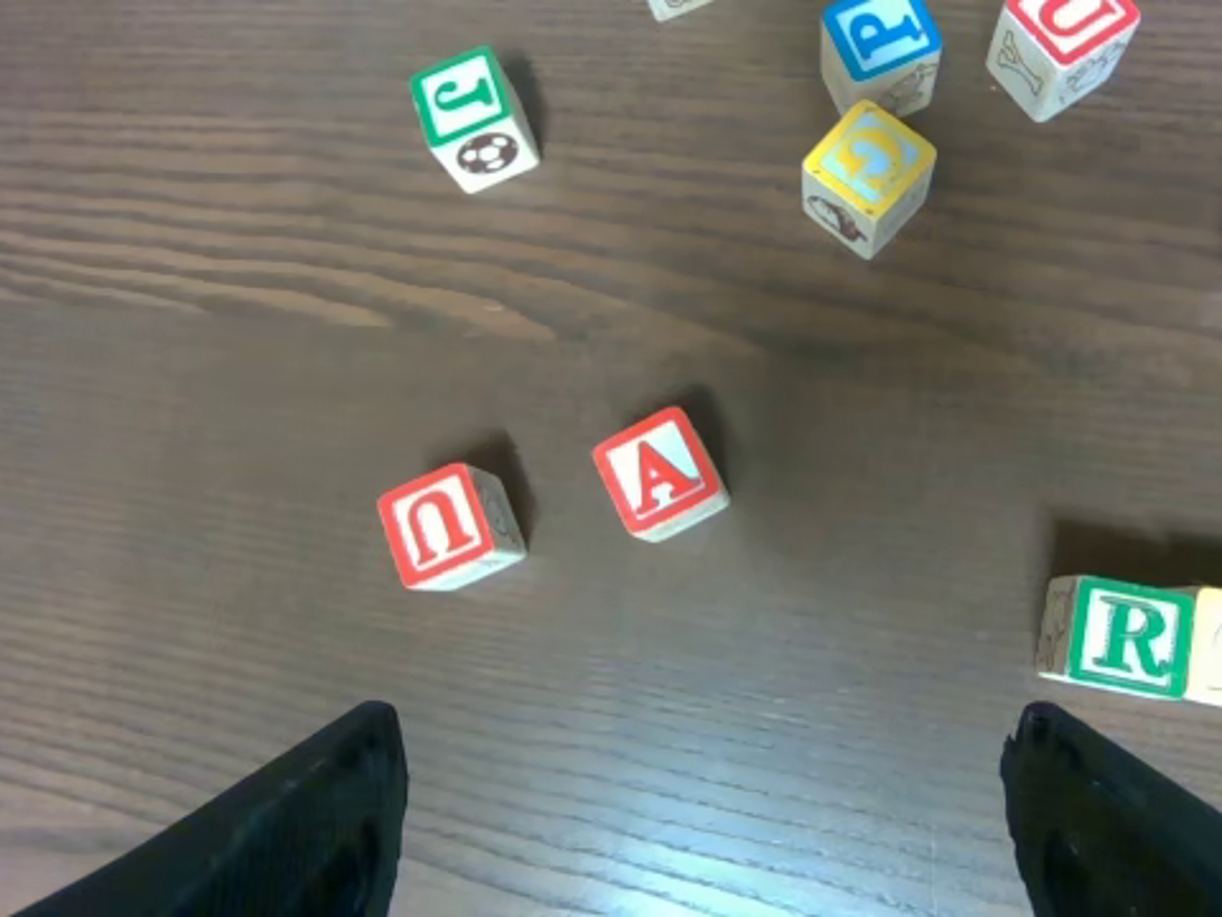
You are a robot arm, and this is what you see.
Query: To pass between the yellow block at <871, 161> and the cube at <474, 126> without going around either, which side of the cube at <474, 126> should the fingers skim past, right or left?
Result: Right
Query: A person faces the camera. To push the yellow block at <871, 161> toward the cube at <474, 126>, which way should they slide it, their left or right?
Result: Right
